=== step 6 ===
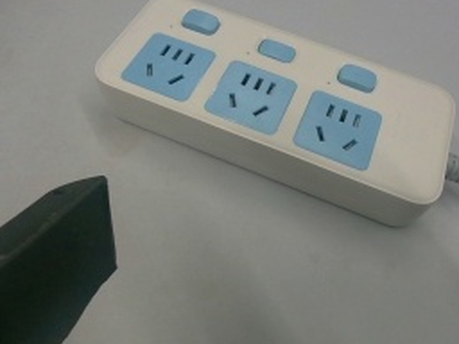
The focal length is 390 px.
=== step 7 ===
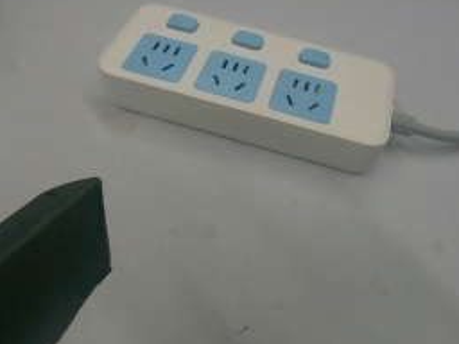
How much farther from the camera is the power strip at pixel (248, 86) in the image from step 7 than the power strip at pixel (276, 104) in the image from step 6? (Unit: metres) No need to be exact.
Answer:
0.04 metres
